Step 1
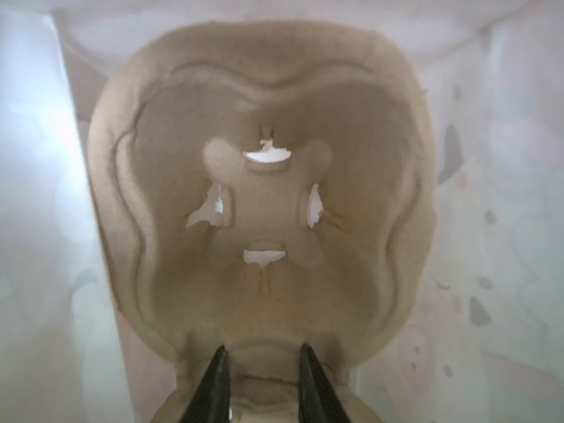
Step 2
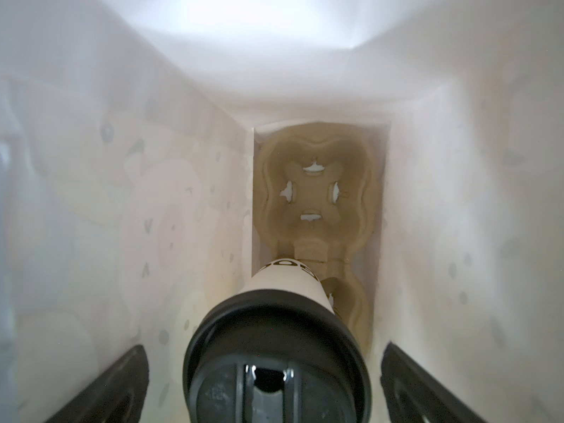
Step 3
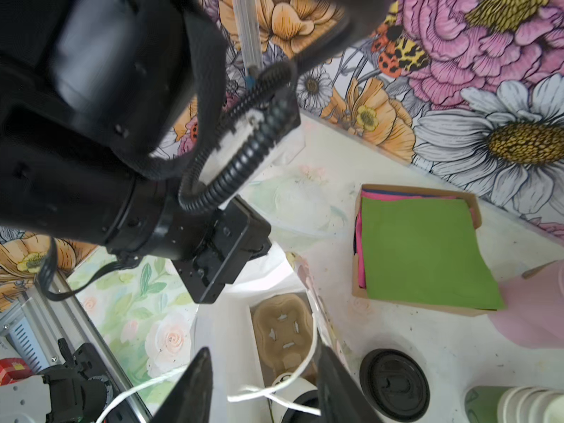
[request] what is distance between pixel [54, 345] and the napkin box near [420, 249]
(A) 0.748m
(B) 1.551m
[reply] (A) 0.748m
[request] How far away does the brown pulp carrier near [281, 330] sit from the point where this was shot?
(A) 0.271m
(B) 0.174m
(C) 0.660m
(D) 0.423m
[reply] (D) 0.423m
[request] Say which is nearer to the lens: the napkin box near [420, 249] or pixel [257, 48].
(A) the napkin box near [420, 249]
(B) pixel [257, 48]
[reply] (A) the napkin box near [420, 249]
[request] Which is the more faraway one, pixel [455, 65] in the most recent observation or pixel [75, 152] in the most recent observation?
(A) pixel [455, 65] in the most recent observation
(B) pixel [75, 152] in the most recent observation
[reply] (A) pixel [455, 65] in the most recent observation
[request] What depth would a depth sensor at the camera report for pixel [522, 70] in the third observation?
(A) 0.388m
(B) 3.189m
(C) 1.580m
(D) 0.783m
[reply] (A) 0.388m
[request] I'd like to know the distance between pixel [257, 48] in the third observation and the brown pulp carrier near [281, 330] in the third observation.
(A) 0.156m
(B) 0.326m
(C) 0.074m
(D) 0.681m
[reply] (D) 0.681m
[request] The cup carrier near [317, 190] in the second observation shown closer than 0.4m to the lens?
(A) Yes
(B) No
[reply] (A) Yes
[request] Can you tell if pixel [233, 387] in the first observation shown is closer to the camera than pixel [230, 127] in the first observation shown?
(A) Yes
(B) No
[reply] (A) Yes
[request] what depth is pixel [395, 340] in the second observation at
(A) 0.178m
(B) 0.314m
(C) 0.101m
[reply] (A) 0.178m
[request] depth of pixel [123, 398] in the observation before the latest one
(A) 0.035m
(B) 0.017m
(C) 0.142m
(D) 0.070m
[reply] (D) 0.070m
